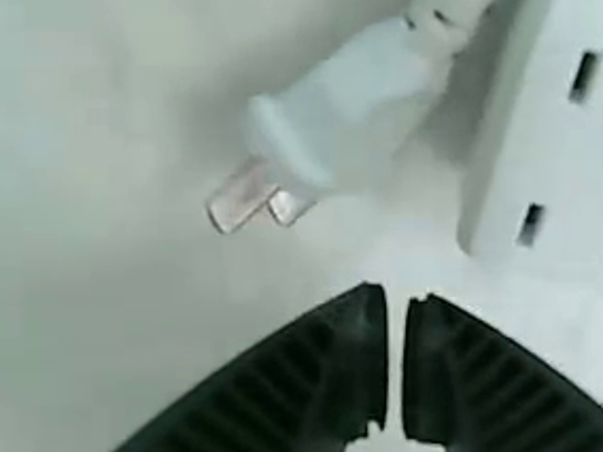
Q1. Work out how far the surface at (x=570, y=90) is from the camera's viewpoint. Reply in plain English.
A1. 11.1 cm or so.

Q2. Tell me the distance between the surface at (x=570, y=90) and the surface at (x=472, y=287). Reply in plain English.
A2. Looks like 4.3 cm.

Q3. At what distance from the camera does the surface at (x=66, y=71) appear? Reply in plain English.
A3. Its depth is about 14.5 cm.

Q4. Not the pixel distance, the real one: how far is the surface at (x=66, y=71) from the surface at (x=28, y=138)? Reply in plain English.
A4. Estimated: 1.3 cm.

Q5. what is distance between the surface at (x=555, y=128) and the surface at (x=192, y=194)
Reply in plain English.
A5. About 6.0 cm, straight-line.

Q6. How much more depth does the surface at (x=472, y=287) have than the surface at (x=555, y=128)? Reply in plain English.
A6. I'd say 3.3 cm.

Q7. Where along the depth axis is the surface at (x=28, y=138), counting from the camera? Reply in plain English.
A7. The depth is 15.1 cm.

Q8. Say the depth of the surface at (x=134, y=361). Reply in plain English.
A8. It's 16.2 cm away.

